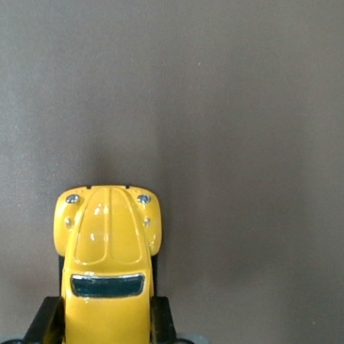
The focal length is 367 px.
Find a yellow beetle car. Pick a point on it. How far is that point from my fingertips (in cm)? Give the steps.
Where the fingertips would meet: pixel (105, 316), depth ≈ 16.4 cm
Yellow beetle car: pixel (104, 279), depth ≈ 14.3 cm
Ahead = object depth − fingertip depth = 14.3 − 16.4 = -2.1 cm
Right of the fingertips ≈ 0.1 cm
Down from the fingertips ≈ -2.3 cm
Distance = √(ahead² + right² + down²) = √((-2.1)² + 0.1² + (-2.3)²) = 3.1 cm
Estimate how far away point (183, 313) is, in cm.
17.9
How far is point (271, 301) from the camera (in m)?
0.181
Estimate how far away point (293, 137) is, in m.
0.175
